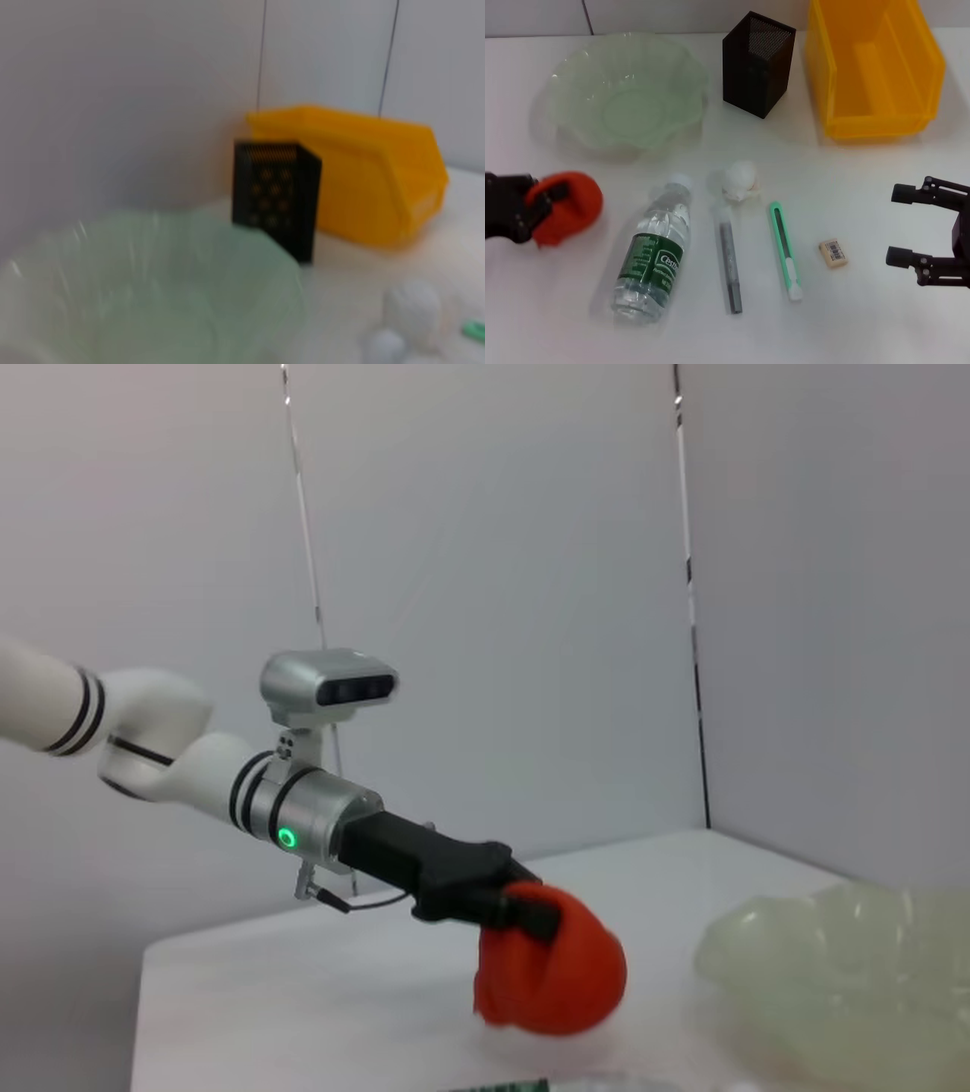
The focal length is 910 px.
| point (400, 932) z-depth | 80.5 cm |
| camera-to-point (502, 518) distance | 93.2 cm |
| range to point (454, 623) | 93.3 cm |
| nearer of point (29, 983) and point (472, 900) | Point (472, 900) |
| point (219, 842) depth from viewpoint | 88.6 cm |
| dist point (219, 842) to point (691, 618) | 54.3 cm |
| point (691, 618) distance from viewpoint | 100.1 cm |
